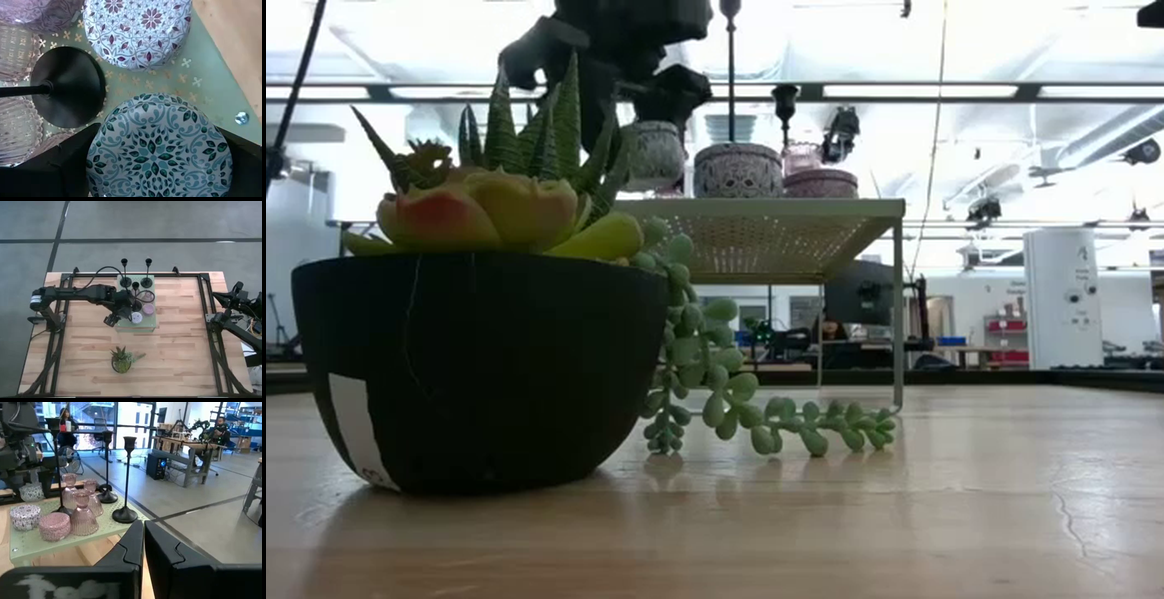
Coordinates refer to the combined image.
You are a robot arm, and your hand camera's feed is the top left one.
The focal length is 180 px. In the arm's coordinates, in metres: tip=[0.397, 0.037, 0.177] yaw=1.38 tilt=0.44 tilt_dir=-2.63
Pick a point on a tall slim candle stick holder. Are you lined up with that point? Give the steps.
Tall slim candle stick holder: at (68, 84)
Where the gripper would land: (153, 131)
Error right in the picture ≈ -0.065 m
Error up in the picture ≈ 0.031 m
Picture right, in the arm's axes = (cos(yaw), sin(yaw)) = (cos(1.38), sin(1.38)) = (0.190, 0.982)
Picture up, in the arm's axes = (-sin(yaw), cos(yaw)) = (-0.982, 0.190)
Move = error right · picture right + error up · picture up = -0.065 · (0.190, 0.982) + 0.031 · (-0.982, 0.190) = (-0.043, -0.058) m
Target = tip + move = (0.397, 0.037) + (-0.043, -0.058) = (0.354, -0.021) m
Distance to move = √((-0.043)² + (-0.058)²) = 0.072 m
Lined up (within 0.02 m)? 0.072 ≥ 0.02, so no
